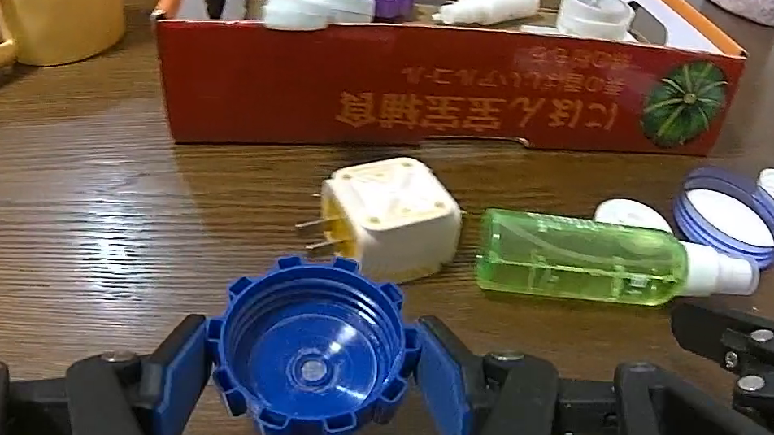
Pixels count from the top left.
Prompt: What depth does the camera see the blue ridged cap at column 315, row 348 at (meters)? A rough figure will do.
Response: The depth is 0.15 m.

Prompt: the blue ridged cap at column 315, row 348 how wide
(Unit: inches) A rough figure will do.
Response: 2 in or so.

